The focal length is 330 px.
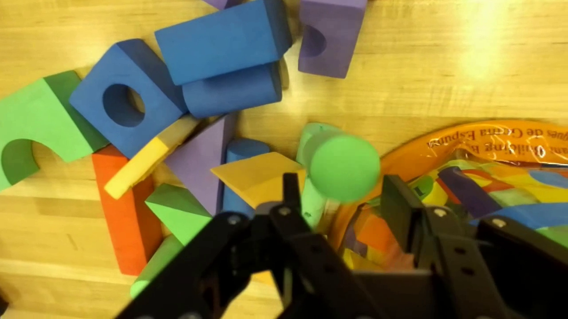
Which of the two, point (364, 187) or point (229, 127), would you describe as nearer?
point (364, 187)

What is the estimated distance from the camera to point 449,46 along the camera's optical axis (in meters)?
0.252

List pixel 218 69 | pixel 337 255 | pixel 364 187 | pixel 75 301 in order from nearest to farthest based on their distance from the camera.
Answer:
pixel 337 255 < pixel 364 187 < pixel 218 69 < pixel 75 301

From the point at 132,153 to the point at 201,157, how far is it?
0.065 m

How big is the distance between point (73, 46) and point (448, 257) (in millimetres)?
341

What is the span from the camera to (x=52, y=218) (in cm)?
40.0

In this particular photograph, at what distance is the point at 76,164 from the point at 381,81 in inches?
12.94

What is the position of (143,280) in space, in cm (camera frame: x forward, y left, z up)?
(31.5, 13.6, -11.7)

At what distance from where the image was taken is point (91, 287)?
44.7cm

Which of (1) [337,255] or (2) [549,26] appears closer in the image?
(1) [337,255]

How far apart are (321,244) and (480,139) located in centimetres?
22.9

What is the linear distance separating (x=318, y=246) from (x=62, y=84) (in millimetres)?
300

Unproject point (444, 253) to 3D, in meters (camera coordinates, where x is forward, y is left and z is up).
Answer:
(0.094, -0.046, -0.027)

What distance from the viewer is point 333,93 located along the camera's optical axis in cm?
28.1

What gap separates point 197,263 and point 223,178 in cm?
14.0

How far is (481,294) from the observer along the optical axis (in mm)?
77

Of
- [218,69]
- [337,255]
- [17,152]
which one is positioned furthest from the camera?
[17,152]

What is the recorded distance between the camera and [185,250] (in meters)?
0.100

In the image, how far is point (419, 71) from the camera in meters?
0.263

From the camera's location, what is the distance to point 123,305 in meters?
0.453

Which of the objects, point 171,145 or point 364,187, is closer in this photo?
point 364,187

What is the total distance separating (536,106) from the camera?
0.262 meters

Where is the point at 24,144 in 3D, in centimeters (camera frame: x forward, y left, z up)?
(34.0, 27.2, 1.6)
